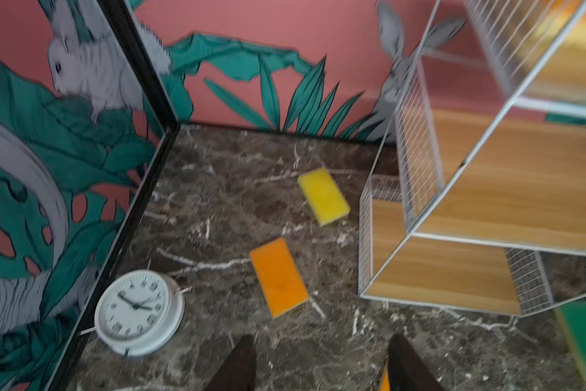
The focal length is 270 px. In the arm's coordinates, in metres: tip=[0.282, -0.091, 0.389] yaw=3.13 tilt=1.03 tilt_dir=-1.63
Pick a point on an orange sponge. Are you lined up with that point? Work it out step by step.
Orange sponge: pixel (285, 291)
Going straight down, the gripper lands at: (299, 370)
Gap right in the image ≈ -0.028 m
Gap up in the image ≈ 0.109 m
Image right, in the arm's axes = (cos(yaw), sin(yaw)) = (cos(3.13), sin(3.13)) = (-1.000, 0.012)
Image up, in the arm's axes = (-sin(yaw), cos(yaw)) = (-0.012, -1.000)
Move = gap right * image right + gap up * image up = -0.028 * (-1.000, 0.012) + 0.109 * (-0.012, -1.000) = (0.027, -0.109) m
New position = tip + move = (0.282, -0.091) + (0.027, -0.109) = (0.309, -0.200) m
Distance to move = sqrt(0.027^2 + (-0.109)^2) = 0.112 m
Lined up (within 0.02 m)? 0.112 >= 0.02, so no
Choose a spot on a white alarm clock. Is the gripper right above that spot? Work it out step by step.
White alarm clock: pixel (139, 310)
Going straight down, the gripper lands at: (299, 370)
Gap right in the image ≈ -0.245 m
Gap up in the image ≈ 0.072 m
Image right, in the arm's axes = (cos(yaw), sin(yaw)) = (cos(3.13), sin(3.13)) = (-1.000, 0.012)
Image up, in the arm's axes = (-sin(yaw), cos(yaw)) = (-0.012, -1.000)
Move = gap right * image right + gap up * image up = -0.245 * (-1.000, 0.012) + 0.072 * (-0.012, -1.000) = (0.244, -0.075) m
New position = tip + move = (0.282, -0.091) + (0.244, -0.075) = (0.526, -0.166) m
Distance to move = sqrt(0.244^2 + (-0.075)^2) = 0.255 m
Lined up (within 0.02 m)? 0.255 >= 0.02, so no
